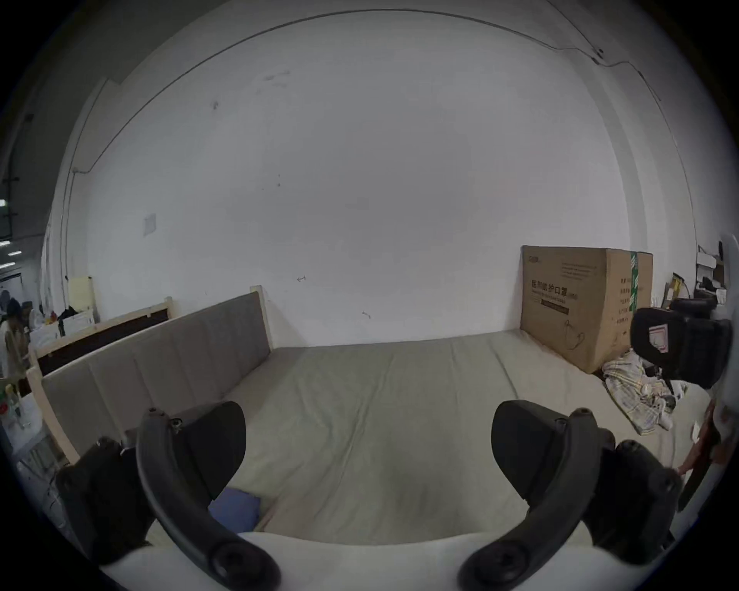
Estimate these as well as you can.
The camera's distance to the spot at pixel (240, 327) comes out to 91.0 cm.
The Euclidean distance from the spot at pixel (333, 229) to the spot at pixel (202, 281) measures 97.1 cm.
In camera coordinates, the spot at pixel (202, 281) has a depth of 119.1 cm.
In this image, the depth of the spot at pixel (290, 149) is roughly 100.4 cm.
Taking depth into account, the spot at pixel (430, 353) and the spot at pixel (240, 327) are 90.9 cm apart.
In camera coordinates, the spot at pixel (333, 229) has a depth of 108.7 cm.
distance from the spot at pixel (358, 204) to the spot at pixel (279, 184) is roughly 47.1 cm
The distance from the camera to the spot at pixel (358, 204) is 105.2 cm.
